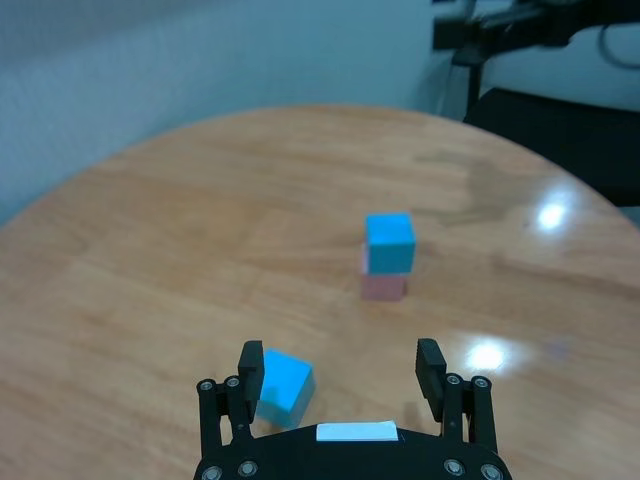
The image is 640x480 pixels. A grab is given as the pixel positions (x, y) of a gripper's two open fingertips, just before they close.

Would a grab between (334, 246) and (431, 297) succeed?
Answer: Yes

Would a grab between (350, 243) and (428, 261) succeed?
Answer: Yes

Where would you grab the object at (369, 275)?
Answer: [[348, 260], [423, 259]]

